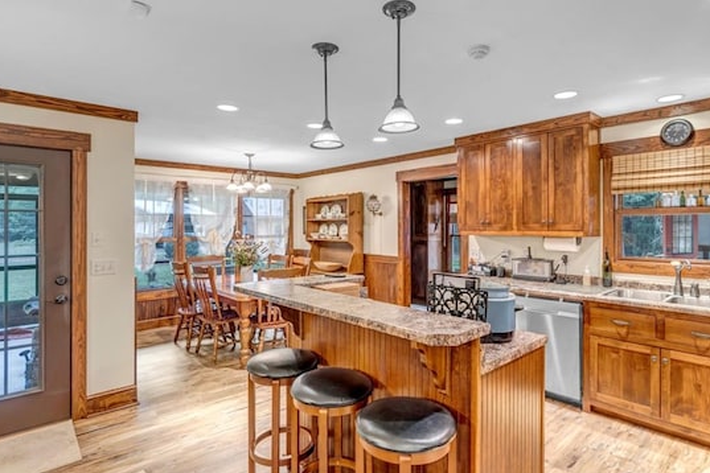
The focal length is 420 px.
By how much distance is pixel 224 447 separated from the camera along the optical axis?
110 inches

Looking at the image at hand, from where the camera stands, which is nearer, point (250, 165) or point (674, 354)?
point (674, 354)

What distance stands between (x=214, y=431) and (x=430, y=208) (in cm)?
456

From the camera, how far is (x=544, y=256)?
13.3 ft

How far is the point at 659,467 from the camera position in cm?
246

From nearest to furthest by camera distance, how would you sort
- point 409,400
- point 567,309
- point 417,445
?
point 417,445, point 409,400, point 567,309

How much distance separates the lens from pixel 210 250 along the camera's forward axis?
6.51 metres

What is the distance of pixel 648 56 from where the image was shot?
2.37 metres

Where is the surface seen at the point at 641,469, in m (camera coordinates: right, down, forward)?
(1.75, 1.42, 2.44)

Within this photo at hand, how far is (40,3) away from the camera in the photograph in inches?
76.5

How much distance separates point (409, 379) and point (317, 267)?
15.7ft

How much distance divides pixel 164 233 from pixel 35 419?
340 cm

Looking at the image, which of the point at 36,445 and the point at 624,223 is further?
the point at 624,223

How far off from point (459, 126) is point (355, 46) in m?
1.94

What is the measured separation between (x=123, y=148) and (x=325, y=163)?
10.3 ft

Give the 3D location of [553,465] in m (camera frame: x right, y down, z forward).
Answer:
(1.24, 1.43, 2.51)

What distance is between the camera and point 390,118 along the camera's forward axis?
6.82 feet

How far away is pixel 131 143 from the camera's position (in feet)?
11.8

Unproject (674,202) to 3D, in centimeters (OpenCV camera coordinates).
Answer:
(260, -27, 330)

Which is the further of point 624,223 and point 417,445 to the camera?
point 624,223

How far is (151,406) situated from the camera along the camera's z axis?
137 inches

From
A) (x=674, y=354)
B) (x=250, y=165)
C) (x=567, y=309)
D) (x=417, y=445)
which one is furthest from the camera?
(x=250, y=165)

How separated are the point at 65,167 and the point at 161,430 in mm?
2082
